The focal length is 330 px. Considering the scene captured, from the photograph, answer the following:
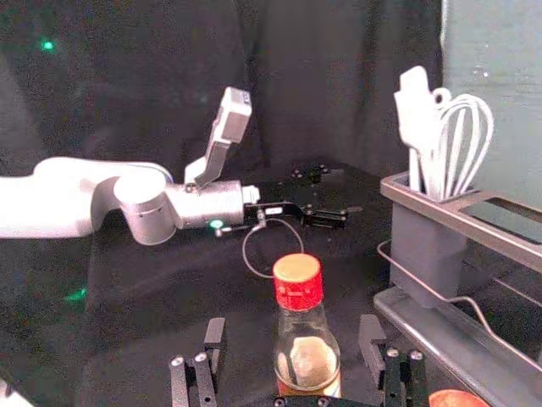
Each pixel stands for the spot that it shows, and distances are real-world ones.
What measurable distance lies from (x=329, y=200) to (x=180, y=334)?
38.0 cm

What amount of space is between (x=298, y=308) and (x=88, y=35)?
0.720 meters

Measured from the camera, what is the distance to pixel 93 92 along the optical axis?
0.706 m

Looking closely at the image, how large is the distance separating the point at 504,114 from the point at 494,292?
1.792 ft

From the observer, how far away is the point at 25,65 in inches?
25.81

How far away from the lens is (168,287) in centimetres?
47.8

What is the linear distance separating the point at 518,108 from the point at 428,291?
63.2 centimetres

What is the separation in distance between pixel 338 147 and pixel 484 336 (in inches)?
26.09

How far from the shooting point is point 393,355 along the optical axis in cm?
12.8

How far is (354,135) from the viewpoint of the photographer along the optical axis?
0.918 meters

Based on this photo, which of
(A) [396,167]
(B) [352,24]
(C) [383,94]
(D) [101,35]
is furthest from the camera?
(A) [396,167]

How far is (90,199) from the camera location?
0.396 meters

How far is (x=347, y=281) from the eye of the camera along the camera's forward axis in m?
0.443

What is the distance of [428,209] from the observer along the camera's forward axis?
10.92 inches

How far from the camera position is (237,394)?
12.59 inches

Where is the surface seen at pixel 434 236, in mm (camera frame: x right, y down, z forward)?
(145, 29, 292)

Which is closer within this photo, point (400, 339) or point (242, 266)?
point (400, 339)

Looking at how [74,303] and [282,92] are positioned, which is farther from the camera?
[74,303]

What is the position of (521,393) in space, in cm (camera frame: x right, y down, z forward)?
(21.1, 15.9, 27.9)

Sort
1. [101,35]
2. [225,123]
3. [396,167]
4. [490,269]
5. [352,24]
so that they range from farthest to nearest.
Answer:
1. [396,167]
2. [352,24]
3. [101,35]
4. [490,269]
5. [225,123]

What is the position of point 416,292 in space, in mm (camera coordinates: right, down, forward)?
(145, 88, 331)

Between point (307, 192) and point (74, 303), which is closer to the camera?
point (307, 192)

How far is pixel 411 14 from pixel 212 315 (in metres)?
0.818
